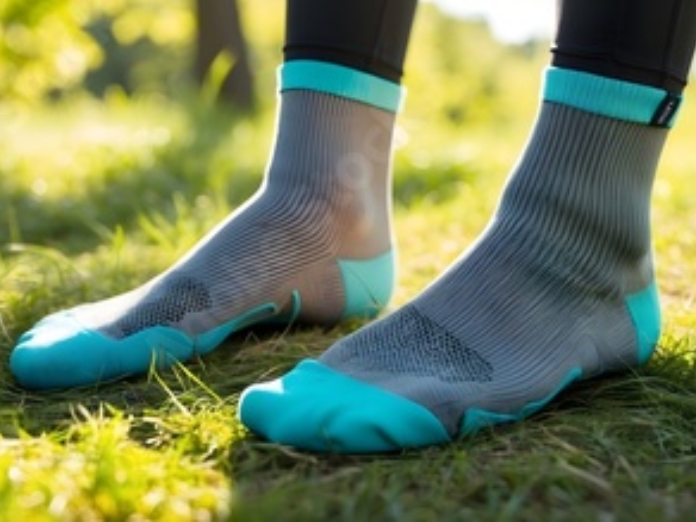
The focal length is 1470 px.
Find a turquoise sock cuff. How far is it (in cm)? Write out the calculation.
Pixel: (611, 96)
Endpoints: (544, 82), (678, 110)
Apparent size = sqrt((678 - 544)^2 + (110 - 82)^2) = 137 px
Physical size ≈ 7.6 cm
Distance = focal length * physical size / apparent size = 1470 * 7.6 / 137 = 81.5 cm
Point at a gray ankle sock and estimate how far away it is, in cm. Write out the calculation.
Pixel: (506, 294)
Endpoints: (301, 446), (678, 98)
Apparent size = sqrt((678 - 301)^2 + (446 - 98)^2) = 513 px
Physical size ≈ 28.9 cm
Distance = focal length * physical size / apparent size = 1470 * 28.9 / 513 = 82.8 cm
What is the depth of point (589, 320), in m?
0.839
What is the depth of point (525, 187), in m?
0.844
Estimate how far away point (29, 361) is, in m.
0.852
